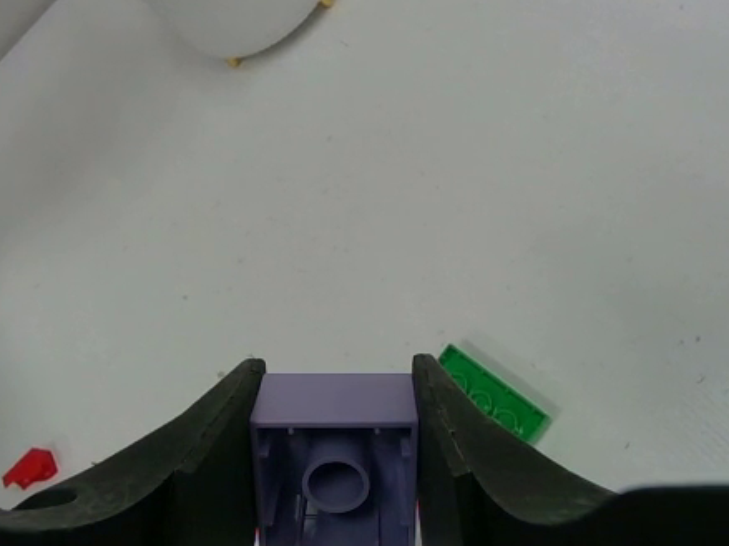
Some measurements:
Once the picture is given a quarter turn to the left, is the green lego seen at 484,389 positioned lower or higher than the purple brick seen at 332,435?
Higher.
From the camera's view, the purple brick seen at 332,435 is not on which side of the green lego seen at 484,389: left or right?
Right.
